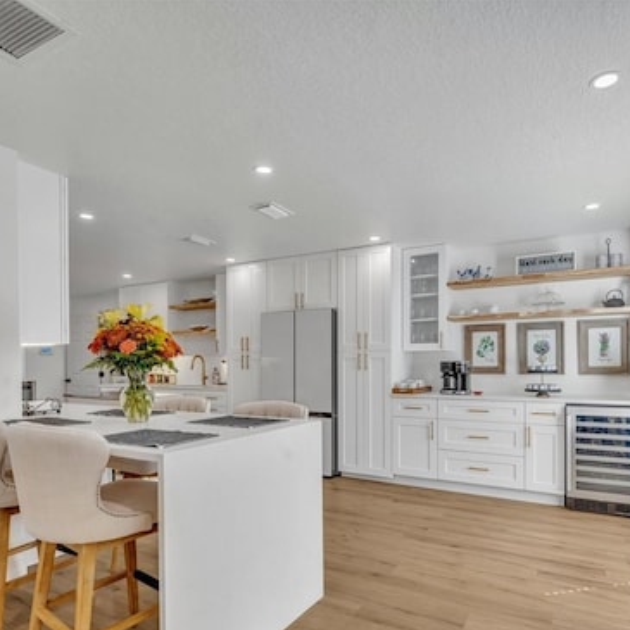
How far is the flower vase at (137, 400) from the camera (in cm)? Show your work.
Edge pixels: (136, 371), (136, 422)
True span ≈ 26.7 cm
Span in pixels = 422 - 371 = 51 px
Focal length ≈ 450 px
Distance from the camera = focal length · true span / span in pixels = 450 · 26.7 / 51 = 235.6 cm
